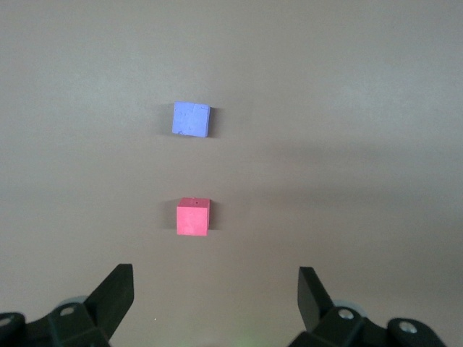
Query: What move do the gripper fingers need, in their own frame, to reach the purple-blue cube?
Result: Shift 2.7 in left, 5.6 in up and 14.1 in forward.
Query: How far does the arm still need to advance before the fingertips are even with the pink block?
Result: The pink block is 14.9 in ahead.
Query: L/R offset to the pink block from the tips?
Result: Close to 2.8 in left.
